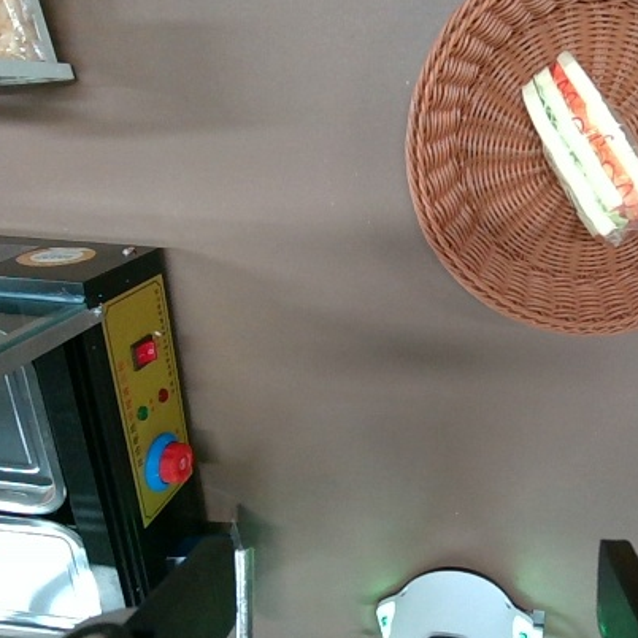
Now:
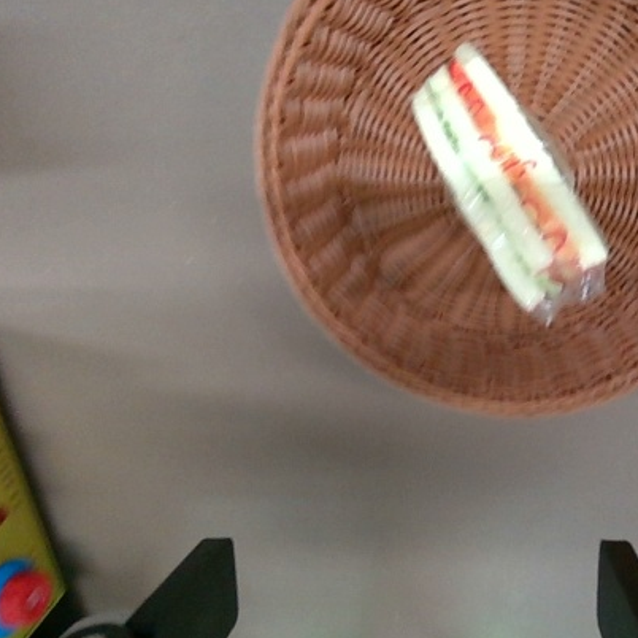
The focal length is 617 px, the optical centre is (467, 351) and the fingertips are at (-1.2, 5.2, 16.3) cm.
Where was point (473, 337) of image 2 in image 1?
[546, 274]
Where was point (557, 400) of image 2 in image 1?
[609, 322]
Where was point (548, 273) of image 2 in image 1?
[619, 211]
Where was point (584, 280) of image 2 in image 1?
out of view
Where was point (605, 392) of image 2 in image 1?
out of view
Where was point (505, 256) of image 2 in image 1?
[588, 199]
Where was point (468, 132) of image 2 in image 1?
[564, 114]
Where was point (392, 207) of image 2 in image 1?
[495, 170]
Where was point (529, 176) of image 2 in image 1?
[608, 145]
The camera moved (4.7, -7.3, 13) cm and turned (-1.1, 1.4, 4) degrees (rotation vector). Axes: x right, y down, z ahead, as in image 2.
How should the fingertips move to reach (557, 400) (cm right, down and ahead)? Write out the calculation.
Same point in image 1: (609, 322)
Lens distortion: small
Without the rotation = (609, 322) rotated by (1.1, -1.4, -4) degrees = (591, 301)
Parallax in y = 301 - 400 = -99 px
Pixels from centre = 301 - 351 = -50 px
Depth = (focal length * move down - pixels from centre * move ahead) / parallax = (617 * (-7.3) - (-50) * 13) / (-99) = (-4504.1 - (-650)) / (-99) = -3854.1 / (-99) = 38.9 cm
Right of the camera = (x - centre x) * depth / focal length = (557 - 467) * 38.9 / 617 = 5.7 cm
Down from the camera = (y - centre y) * depth / focal length = (400 - 351) * 38.9 / 617 = 3.1 cm
From the fingertips = (right, down, depth) - fingertips = (5.7, 3.1, 38.9) - (-1.2, 5.2, 16.3) = (6.9, -2.1, 22.6) cm
If I closed now, would that point be between the fingertips? no
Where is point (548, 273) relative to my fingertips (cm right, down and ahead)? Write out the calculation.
Same point in image 1: (619, 211)
Lens distortion: small
Without the rotation = (619, 211) rotated by (1.1, -1.4, -4) degrees = (593, 190)
Parallax in y = 190 - 273 = -83 px
Pixels from centre = 190 - 351 = -161 px
Depth = (focal length * move down - pixels from centre * move ahead) / parallax = (617 * (-7.3) - (-161) * 13) / (-83) = (-4504.1 - (-2093)) / (-83) = -2411.1 / (-83) = 29.0 cm
Right of the camera = (x - centre x) * depth / focal length = (548 - 467) * 29.0 / 617 = 3.8 cm
Down from the camera = (y - centre y) * depth / focal length = (273 - 351) * 29.0 / 617 = -3.7 cm
From the fingertips = (right, down, depth) - fingertips = (3.8, -3.7, 29.0) - (-1.2, 5.2, 16.3) = (5.0, -8.9, 12.7) cm
If I closed now, would that point be between the fingertips? no
